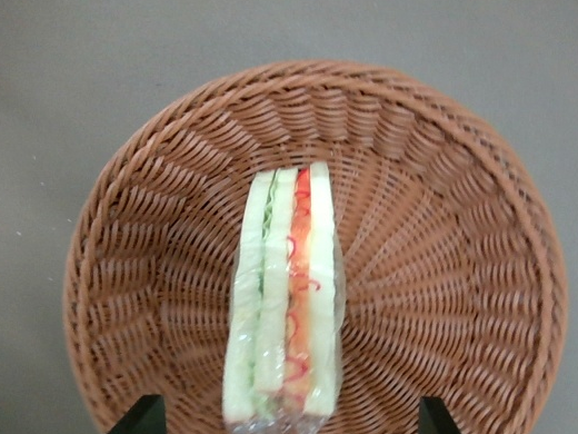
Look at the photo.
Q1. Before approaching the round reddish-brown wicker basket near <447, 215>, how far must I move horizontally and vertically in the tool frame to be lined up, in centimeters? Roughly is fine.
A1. Go 9 cm right and 6 cm up.

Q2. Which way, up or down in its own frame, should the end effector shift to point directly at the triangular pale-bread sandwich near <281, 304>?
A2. It's up.

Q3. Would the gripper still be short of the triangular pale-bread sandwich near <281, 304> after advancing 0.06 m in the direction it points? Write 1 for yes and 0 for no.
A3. 0

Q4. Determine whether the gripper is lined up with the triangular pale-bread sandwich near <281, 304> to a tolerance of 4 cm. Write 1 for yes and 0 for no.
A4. 1

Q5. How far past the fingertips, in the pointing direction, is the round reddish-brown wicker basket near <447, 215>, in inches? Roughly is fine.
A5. Around 5 in forward.

